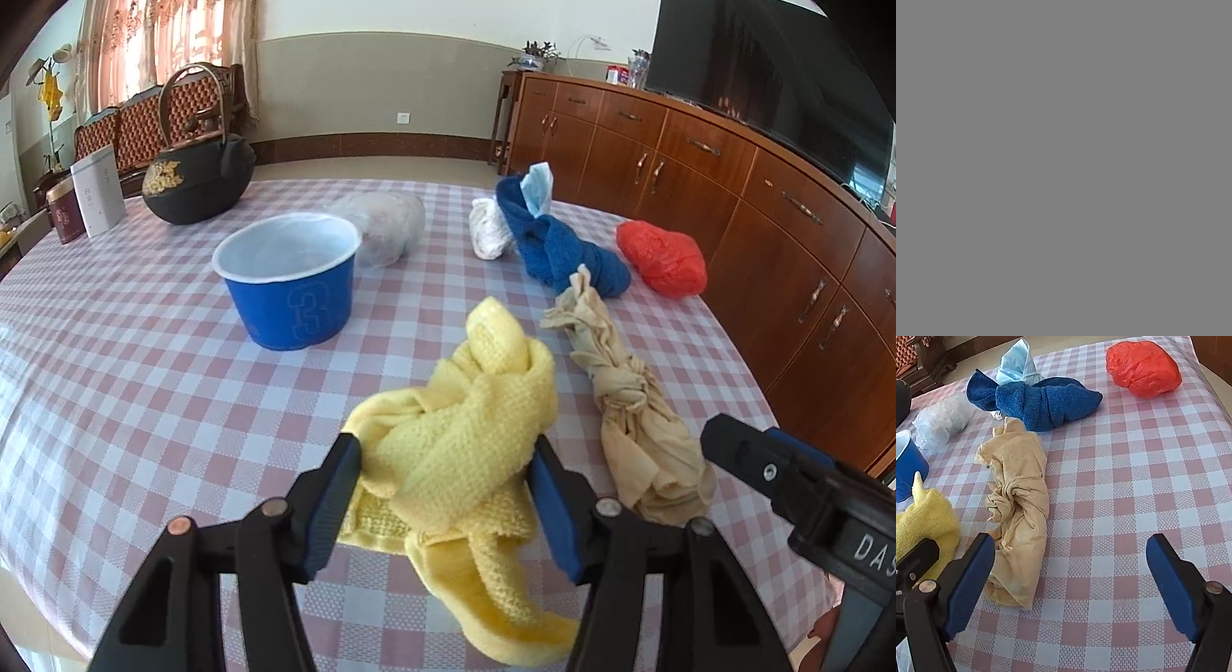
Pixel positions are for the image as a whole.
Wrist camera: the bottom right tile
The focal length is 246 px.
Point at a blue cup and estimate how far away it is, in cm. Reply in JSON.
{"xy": [897, 472], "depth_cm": 22.0}
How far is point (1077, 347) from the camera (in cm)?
40.2
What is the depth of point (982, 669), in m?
0.11
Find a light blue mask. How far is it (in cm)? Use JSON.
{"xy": [1017, 362], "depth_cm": 25.8}
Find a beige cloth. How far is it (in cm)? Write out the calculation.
Location: (1019, 500)
Opposite edges: (990, 514), (1049, 511)
Size in pixels = √((1049 - 990)² + (514 - 511)²) = 59 px
Real size ≈ 4.0 cm
Depth = focal length × real size / size in pixels = 246 × 4.0 / 59 = 16.7 cm
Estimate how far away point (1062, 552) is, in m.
0.16
